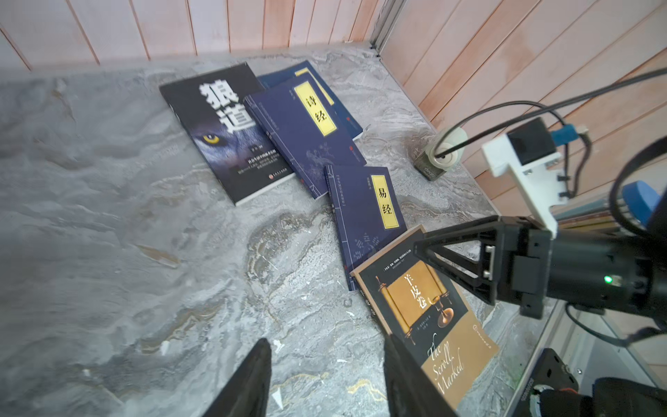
Need depth of the bare marble tabletop at pixel (108, 223) from the camera. 10.4 in
How far away from the viewer does the black wolf-eye book at pixel (223, 133) sit? 13.5 in
If I'm looking through this camera, how far away is the spot at pixel (590, 287)? 6.9 in
I'd like the distance from the camera to the spot at pixel (222, 127). 13.6 in
